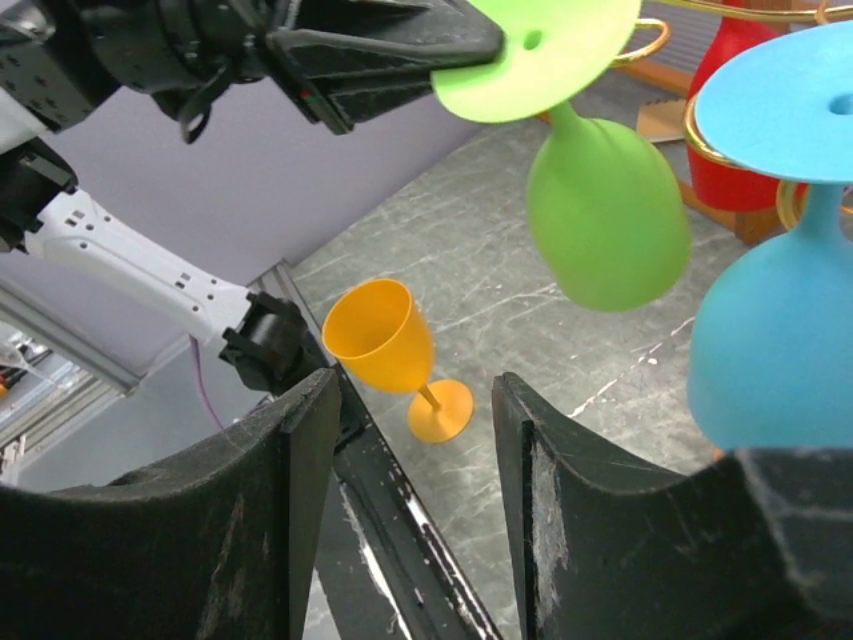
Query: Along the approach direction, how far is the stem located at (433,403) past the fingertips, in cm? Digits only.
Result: 19.5
